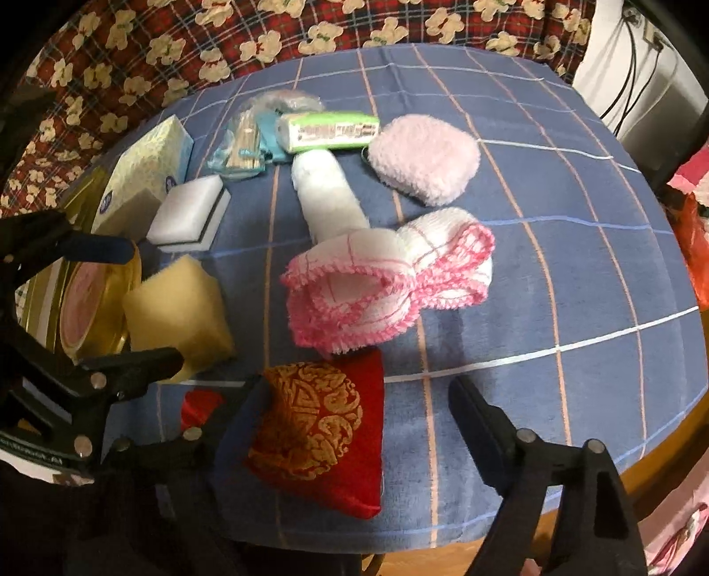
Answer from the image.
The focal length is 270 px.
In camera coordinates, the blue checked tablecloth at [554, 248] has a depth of 15.4 cm.
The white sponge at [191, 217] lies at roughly 16.3 cm from the camera.
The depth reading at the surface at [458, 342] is 14.4 cm.
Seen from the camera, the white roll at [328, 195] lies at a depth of 15.3 cm.
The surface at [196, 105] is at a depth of 29.3 cm.
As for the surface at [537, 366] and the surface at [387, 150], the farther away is the surface at [387, 150].
